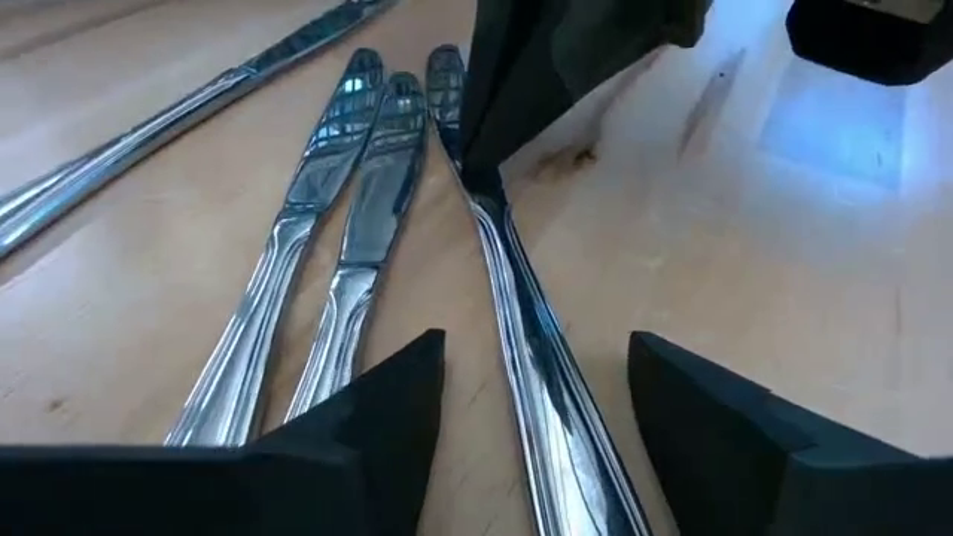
(1) Quick one: fingertip distance to the table knife at (584, 496)?
A. 4.9 cm B. 7.6 cm C. 3.1 cm
Solution: C
(2) What direction, left or right, puts the gripper in line with the thin metal handle at (329, 369)?
A. right B. left
Solution: B
(3) Estimate depth: the thin metal handle at (329, 369).
A. 10.8 cm B. 18.4 cm
Solution: A
